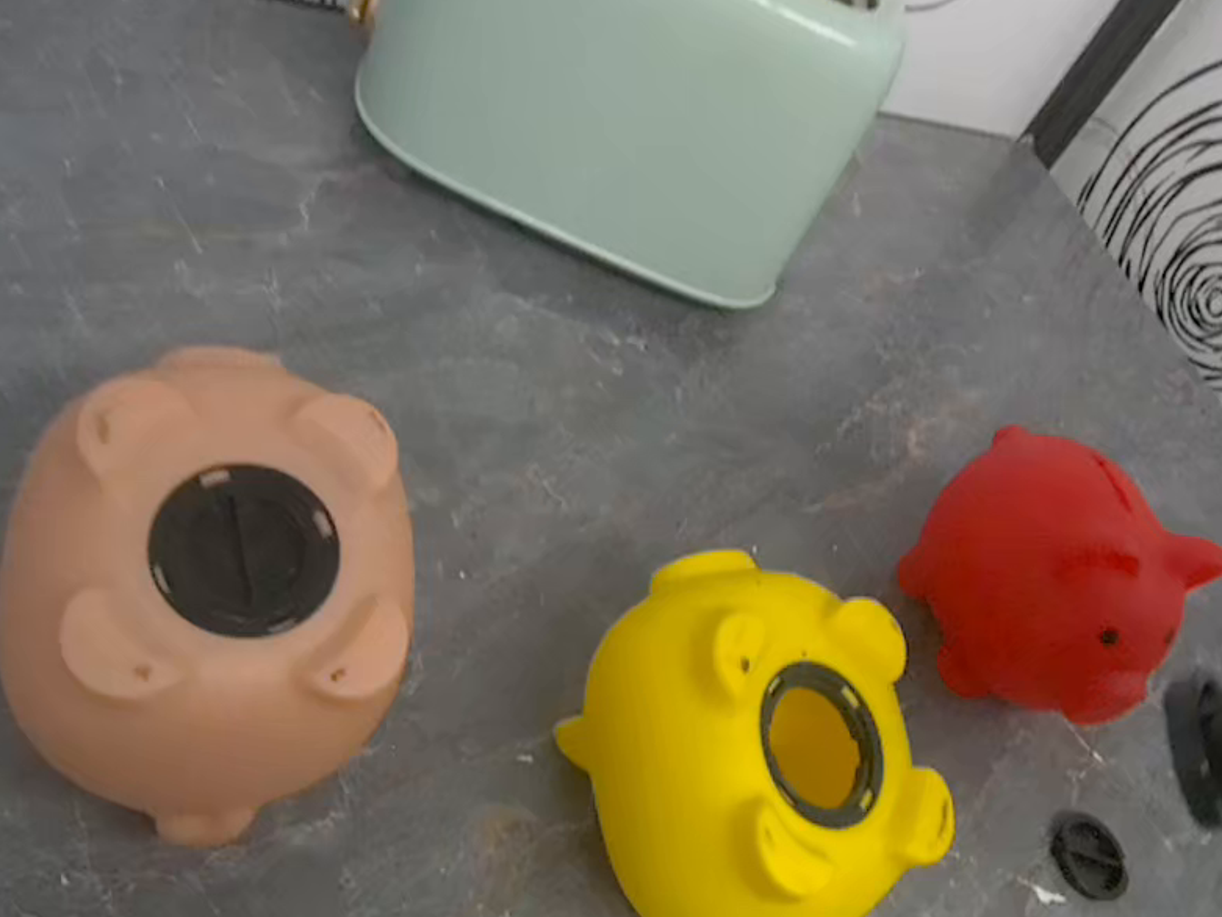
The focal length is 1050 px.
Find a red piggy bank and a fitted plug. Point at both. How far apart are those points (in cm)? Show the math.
Red piggy bank: pixel (1047, 582), depth ≈ 42.6 cm
Fitted plug: pixel (241, 551), depth ≈ 26.3 cm
Offset across the image ≈ 25.2 cm
Depth offset = 42.6 − 26.3 = 16.3 cm
Distance = √(offset across the image² + depth offset²) = √(25.2² + 16.3²) = 30.0 cm
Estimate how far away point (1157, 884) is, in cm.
46.8
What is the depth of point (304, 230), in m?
0.467
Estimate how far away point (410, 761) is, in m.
0.349
